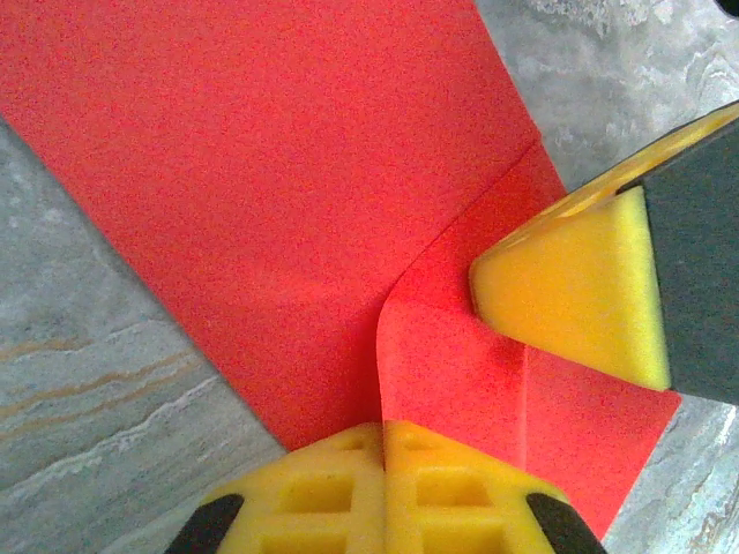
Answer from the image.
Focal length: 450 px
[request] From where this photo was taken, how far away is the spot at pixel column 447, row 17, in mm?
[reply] 107 millimeters
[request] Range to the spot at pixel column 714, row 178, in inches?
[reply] 2.7 inches
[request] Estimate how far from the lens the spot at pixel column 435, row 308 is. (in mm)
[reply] 102 millimeters
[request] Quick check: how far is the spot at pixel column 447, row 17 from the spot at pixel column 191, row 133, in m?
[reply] 0.067 meters
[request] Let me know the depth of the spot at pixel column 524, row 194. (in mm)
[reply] 117 millimeters
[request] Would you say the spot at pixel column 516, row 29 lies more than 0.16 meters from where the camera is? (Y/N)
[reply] N
